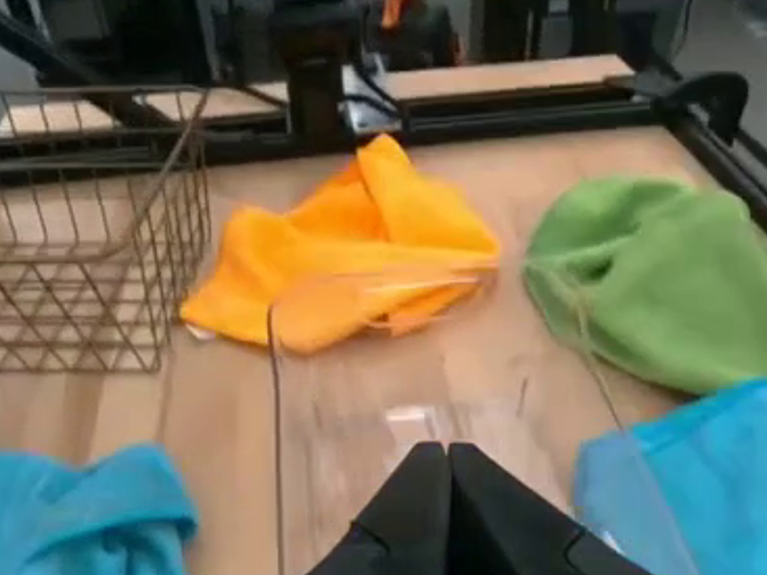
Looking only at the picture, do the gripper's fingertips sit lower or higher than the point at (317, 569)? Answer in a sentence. The gripper's fingertips are higher in the picture.
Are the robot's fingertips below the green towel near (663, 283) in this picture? Yes.
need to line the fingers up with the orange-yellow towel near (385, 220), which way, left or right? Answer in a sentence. I'd say left.
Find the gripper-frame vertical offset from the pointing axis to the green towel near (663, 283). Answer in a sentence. You'd move 2.3 in down.
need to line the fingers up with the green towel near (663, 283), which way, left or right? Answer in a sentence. I'd say right.
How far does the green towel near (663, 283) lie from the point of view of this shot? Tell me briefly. 17.5 in, roughly.
